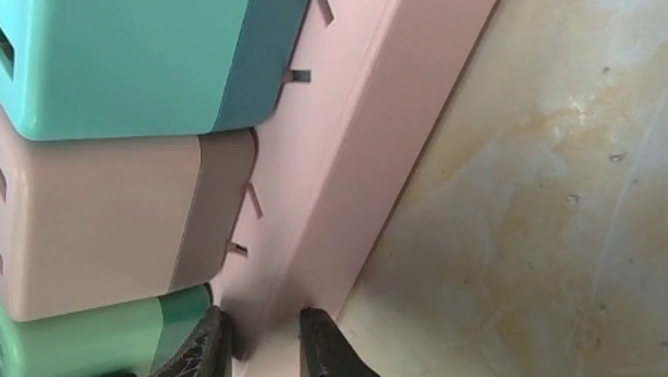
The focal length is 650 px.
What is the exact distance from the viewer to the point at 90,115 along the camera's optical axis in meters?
0.10

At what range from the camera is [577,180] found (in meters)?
0.11

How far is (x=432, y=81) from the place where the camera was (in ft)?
0.39

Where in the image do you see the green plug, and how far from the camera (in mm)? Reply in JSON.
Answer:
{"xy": [83, 343], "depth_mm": 133}

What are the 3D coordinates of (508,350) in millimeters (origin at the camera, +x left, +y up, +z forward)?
(-33, -31, 124)

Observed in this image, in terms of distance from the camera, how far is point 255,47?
0.11 meters

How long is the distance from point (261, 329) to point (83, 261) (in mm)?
42

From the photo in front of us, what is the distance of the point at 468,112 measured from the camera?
0.409 feet

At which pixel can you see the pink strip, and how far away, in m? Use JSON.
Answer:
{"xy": [375, 120], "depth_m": 0.117}

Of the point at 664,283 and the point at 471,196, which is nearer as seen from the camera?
the point at 664,283

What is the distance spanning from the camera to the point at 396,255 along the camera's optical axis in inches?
5.63

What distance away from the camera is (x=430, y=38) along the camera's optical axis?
0.11m

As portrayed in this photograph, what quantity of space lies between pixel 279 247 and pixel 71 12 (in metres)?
0.06

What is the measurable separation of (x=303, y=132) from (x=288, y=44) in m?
0.02

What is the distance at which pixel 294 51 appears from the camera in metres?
0.12

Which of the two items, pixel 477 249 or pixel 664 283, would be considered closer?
pixel 664 283

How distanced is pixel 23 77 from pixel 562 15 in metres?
0.09

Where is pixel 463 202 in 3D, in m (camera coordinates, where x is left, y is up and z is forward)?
(-0.025, -0.003, 0.128)
